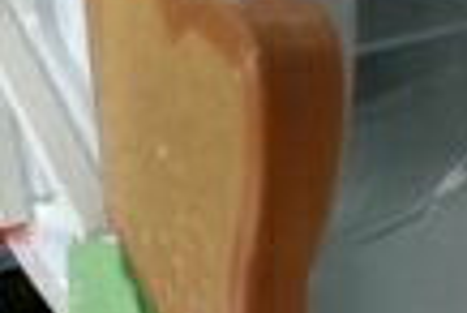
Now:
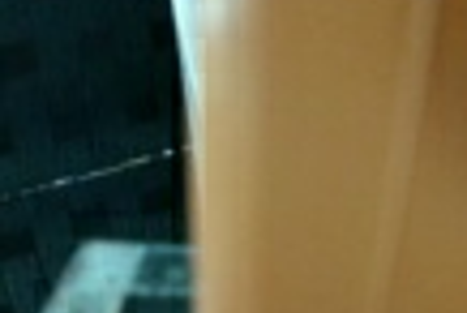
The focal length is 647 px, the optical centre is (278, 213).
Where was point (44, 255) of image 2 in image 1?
out of view
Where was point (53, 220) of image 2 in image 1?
out of view
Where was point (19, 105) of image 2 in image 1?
out of view
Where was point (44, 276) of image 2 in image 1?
out of view
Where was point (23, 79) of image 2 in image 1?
out of view
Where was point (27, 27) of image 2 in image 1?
out of view
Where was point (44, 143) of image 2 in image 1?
out of view
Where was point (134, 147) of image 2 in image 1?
out of view
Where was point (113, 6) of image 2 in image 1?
out of view
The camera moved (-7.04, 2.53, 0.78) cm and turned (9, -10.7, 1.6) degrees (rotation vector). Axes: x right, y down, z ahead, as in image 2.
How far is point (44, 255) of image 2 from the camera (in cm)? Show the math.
Match in image 1: out of view, so can't triangulate
Depth by eye ≈ 67.0 cm
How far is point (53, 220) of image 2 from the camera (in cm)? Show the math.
Match in image 1: out of view, so can't triangulate
Depth by eye ≈ 66.3 cm
